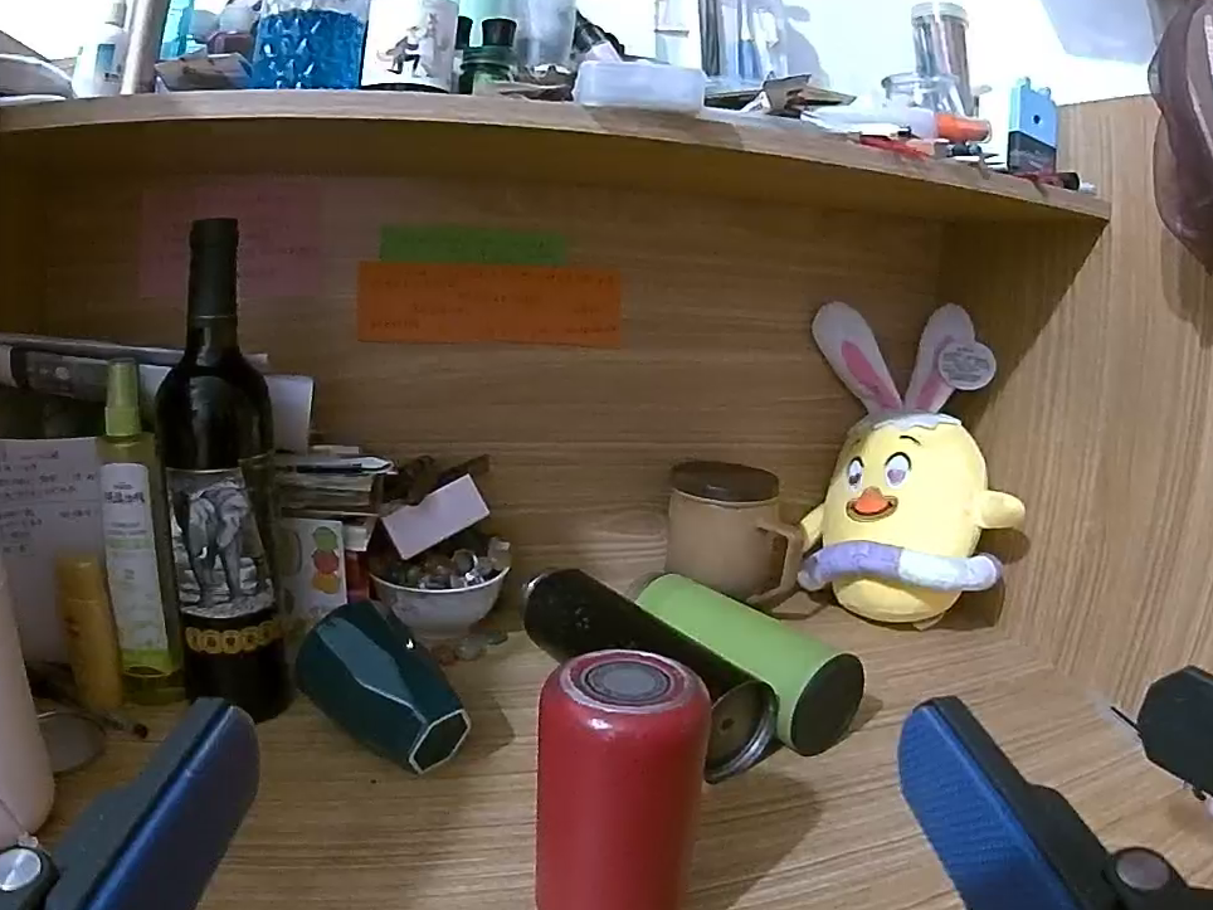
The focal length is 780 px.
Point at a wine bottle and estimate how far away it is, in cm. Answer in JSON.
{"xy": [213, 407], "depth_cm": 38.3}
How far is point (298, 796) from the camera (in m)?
0.37
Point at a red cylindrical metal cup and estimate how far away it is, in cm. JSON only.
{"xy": [626, 719], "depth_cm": 24.2}
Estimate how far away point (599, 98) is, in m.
0.35
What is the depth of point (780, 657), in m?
0.44
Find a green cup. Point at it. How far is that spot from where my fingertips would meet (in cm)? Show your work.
Where the fingertips would meet: at (579, 689), depth: about 13.1 cm
Green cup: at (360, 662), depth: about 40.2 cm
Ahead = object depth - fingertip depth = 40.2 - 13.1 = 27.1 cm
Right of the fingertips: about -11.9 cm
Down from the fingertips: about 6.1 cm
Straight-line distance = sqrt(ahead^2 + right^2 + down^2) = sqrt(27.1^2 + (-11.9)^2 + 6.1^2) = 30.2 cm
